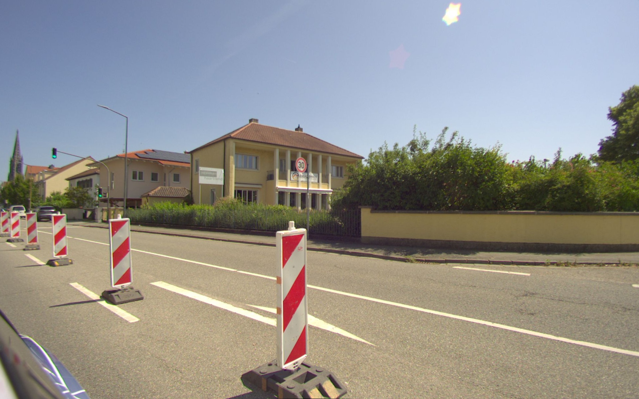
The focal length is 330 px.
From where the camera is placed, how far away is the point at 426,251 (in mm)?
9741

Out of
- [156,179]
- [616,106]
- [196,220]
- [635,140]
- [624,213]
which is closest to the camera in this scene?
[624,213]

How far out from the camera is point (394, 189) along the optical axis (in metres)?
11.5

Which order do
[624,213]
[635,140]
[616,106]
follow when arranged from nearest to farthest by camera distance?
1. [624,213]
2. [635,140]
3. [616,106]

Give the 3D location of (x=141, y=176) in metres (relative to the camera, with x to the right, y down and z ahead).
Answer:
(-24.23, -3.06, 46.57)

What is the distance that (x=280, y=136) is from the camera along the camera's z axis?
32.1m

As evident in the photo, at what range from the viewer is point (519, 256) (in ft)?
27.9

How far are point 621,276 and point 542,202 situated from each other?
4.15 metres

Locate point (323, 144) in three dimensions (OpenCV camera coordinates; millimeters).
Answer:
(962, -5582, 35403)

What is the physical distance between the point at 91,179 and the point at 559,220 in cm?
5864

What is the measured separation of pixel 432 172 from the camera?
1047 cm

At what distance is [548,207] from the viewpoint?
10142 mm

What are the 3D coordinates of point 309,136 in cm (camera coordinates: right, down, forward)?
(-52, -659, 3643)

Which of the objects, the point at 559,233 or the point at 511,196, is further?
the point at 511,196

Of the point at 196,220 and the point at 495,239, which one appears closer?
the point at 495,239

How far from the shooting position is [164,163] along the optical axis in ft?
126

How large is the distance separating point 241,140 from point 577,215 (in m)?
22.2

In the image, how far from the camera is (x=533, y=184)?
1039cm

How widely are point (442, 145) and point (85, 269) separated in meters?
11.2

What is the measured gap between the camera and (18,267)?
26.8ft

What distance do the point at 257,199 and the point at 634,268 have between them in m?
25.4

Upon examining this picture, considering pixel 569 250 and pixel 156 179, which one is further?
pixel 156 179

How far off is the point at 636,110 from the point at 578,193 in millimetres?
24757
